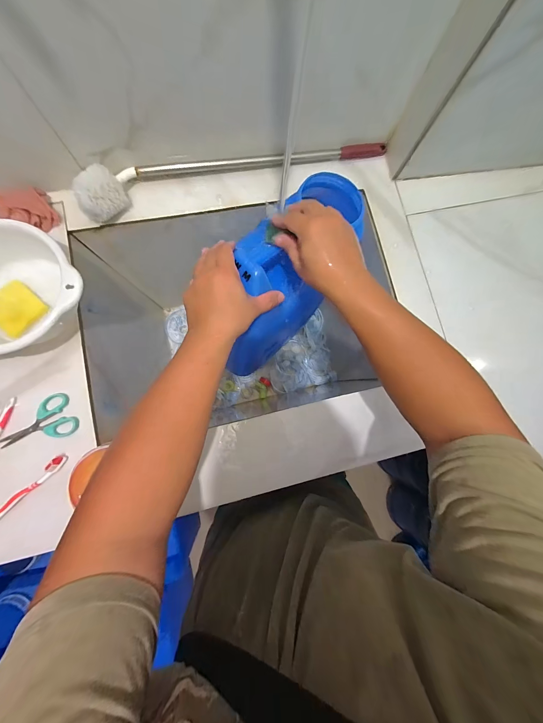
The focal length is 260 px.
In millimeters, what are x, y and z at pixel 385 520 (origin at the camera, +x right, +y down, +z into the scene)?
(509, 712, 1179)

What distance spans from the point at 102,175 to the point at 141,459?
473 millimetres

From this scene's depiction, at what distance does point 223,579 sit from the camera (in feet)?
1.083

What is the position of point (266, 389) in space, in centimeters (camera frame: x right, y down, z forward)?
(-1.6, 9.3, 86.4)

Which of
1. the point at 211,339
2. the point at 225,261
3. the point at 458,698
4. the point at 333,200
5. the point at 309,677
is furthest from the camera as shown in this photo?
the point at 333,200

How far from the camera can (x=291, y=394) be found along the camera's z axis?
2.844 feet

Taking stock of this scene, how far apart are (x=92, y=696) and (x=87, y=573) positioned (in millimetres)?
66

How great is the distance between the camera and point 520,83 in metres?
0.405

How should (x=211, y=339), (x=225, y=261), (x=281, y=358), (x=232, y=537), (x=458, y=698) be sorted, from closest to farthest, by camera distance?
(x=458, y=698), (x=211, y=339), (x=225, y=261), (x=232, y=537), (x=281, y=358)

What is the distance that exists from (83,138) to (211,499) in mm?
620

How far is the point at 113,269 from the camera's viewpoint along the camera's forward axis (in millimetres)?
615

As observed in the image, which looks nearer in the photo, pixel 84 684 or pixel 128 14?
pixel 84 684

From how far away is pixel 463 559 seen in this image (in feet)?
0.653

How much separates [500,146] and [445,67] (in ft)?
0.662

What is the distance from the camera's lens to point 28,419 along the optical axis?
43.3 cm

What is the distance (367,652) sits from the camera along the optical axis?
192mm

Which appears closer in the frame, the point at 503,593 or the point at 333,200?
the point at 503,593

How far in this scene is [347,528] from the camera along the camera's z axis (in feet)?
1.181

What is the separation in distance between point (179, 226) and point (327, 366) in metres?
0.605

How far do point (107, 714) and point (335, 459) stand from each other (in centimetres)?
37.3

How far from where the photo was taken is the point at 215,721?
0.181 metres

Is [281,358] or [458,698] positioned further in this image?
[281,358]

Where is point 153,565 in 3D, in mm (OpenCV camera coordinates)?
(-101, 174, 225)
